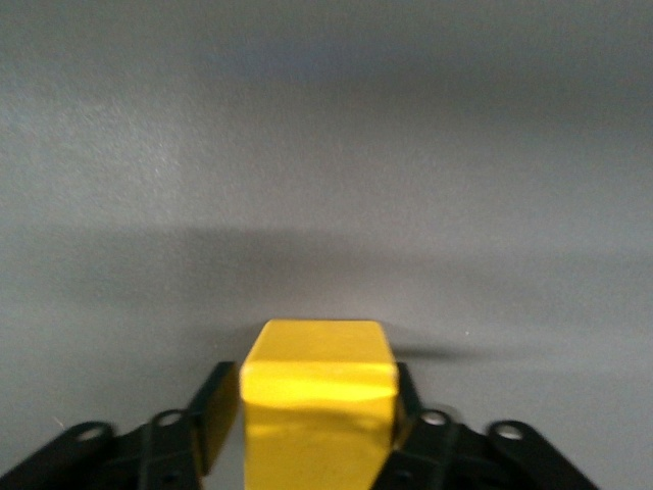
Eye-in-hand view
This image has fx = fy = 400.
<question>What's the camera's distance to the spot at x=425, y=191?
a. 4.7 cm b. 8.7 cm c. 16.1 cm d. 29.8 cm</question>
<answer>c.</answer>
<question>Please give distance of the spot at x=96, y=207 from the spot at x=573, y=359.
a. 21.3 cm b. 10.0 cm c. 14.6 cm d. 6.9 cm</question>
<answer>a.</answer>
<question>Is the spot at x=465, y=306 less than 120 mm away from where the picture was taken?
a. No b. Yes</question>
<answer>a.</answer>
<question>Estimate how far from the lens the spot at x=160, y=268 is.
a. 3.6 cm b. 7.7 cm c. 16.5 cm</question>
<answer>c.</answer>
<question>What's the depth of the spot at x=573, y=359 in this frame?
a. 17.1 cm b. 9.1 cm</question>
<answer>a.</answer>
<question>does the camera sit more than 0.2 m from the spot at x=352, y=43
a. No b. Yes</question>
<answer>a.</answer>
